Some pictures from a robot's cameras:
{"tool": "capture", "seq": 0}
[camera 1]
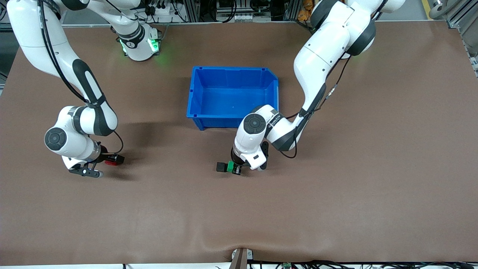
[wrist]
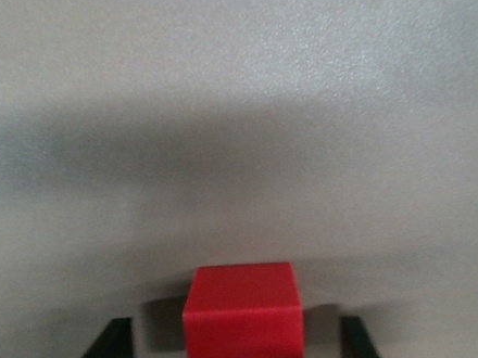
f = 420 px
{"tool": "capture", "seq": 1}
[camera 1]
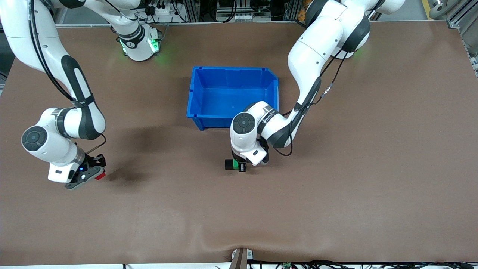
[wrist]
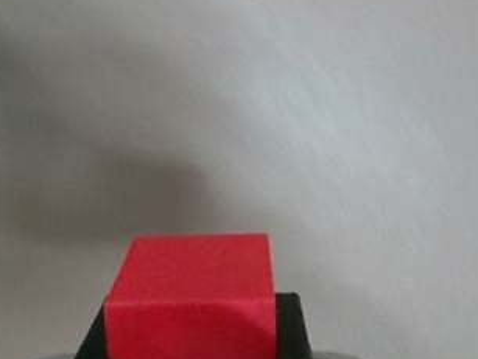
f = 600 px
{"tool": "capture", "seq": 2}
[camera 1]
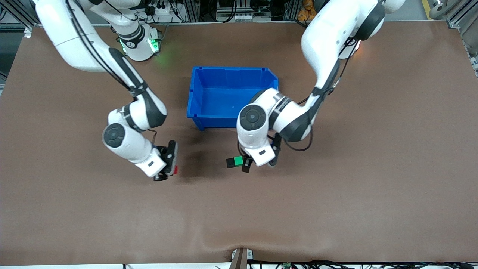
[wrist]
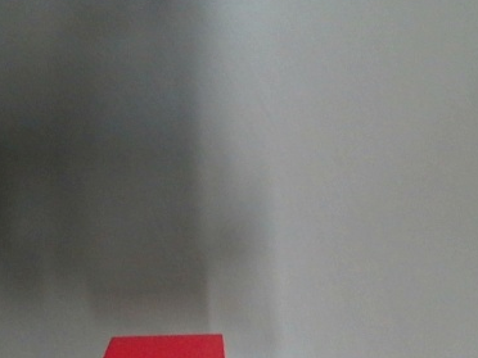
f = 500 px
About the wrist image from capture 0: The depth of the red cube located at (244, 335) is 4.9 in.
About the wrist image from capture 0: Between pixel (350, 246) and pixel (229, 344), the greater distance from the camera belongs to pixel (350, 246).
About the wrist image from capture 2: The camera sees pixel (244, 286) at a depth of 8.7 in.
